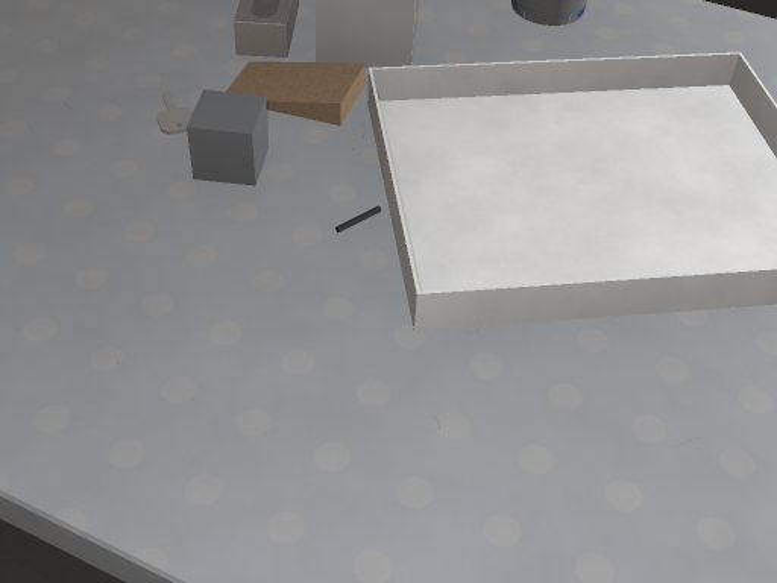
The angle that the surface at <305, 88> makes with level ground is 12 deg.
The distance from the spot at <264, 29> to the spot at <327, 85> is 78 millimeters.
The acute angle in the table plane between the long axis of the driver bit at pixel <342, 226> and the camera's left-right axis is 39 deg.
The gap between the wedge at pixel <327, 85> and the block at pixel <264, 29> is 8 millimeters.
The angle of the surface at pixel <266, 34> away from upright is 0 deg.
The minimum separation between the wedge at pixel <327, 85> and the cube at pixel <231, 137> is 41 millimeters.
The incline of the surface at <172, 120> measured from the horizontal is 1 deg.
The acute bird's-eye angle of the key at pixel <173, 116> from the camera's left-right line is 70 deg.
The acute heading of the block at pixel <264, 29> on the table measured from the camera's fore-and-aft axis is 1 deg.
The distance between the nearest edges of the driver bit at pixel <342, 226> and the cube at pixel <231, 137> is 68 millimeters.
